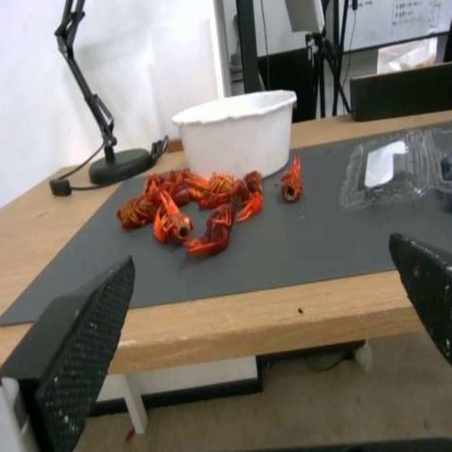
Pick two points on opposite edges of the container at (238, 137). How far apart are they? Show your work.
Physical size ≈ 18.4 cm
Edge pixels: (182, 144), (290, 131)
Size in pixels = √((290 - 182)² + (144 - 131)²) = 109 px
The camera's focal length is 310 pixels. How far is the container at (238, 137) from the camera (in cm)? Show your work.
Depth = focal length · physical size / size in pixels = 310 · 18.4 / 109 = 52.3 cm
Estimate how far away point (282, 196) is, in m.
0.453
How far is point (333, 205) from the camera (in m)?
0.403
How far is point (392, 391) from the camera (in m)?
1.119
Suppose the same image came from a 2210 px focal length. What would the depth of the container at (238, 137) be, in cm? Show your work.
Depth = focal length · physical size / size in pixels = 2210 · 18.4 / 109 = 373.1 cm
